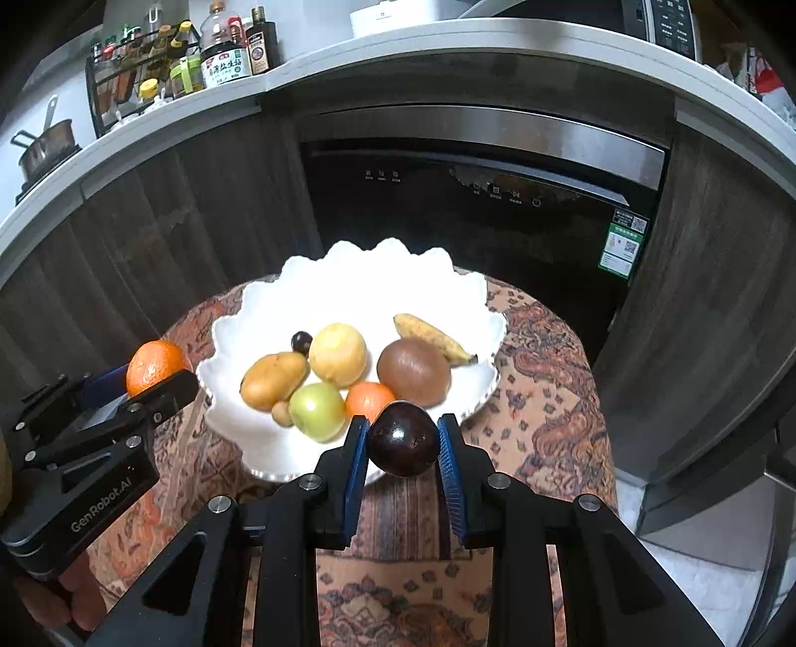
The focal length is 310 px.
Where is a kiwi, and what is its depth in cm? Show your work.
Pixel: (413, 371)
Endpoints: (379, 357), (451, 383)
Span in pixels = sqrt((451 - 379)^2 + (383 - 357)^2) = 77 px
True span ≈ 6.4 cm
Depth = focal length * true span / span in pixels = 310 * 6.4 / 77 = 25.8 cm
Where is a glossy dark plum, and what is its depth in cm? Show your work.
Pixel: (403, 439)
Endpoints: (375, 419), (432, 463)
Span in pixels = sqrt((432 - 375)^2 + (463 - 419)^2) = 72 px
True span ≈ 2.7 cm
Depth = focal length * true span / span in pixels = 310 * 2.7 / 72 = 11.6 cm
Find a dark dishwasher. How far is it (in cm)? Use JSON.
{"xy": [473, 214], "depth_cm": 39.5}
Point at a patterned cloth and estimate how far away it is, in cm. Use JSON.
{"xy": [547, 398], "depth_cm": 26.4}
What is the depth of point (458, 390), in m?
0.256
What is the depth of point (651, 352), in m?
0.340
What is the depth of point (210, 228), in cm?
45.3
